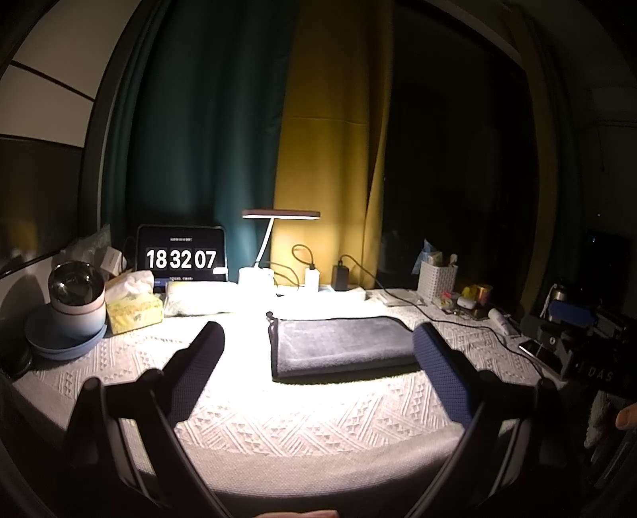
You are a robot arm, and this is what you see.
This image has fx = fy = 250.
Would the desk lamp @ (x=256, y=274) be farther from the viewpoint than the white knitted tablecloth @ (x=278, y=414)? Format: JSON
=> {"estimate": true}
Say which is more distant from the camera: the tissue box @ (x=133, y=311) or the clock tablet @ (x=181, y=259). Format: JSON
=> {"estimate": "clock tablet"}
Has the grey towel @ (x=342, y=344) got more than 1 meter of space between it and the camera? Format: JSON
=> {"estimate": false}
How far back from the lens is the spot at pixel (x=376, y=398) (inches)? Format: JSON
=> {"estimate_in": 12.3}
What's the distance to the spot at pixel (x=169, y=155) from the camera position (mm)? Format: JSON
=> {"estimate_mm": 555}
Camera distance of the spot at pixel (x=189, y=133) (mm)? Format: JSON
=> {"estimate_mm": 557}
